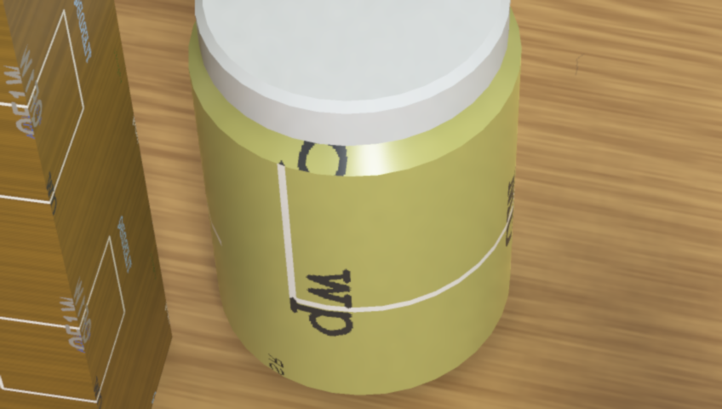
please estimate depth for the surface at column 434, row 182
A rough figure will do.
19 inches.
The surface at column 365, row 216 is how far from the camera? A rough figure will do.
19 inches.
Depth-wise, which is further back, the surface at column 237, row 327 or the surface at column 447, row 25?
The surface at column 237, row 327.
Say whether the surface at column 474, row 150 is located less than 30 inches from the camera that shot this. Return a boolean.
True
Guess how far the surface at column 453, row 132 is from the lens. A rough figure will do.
18 inches.
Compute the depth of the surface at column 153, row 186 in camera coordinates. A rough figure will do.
23 inches.
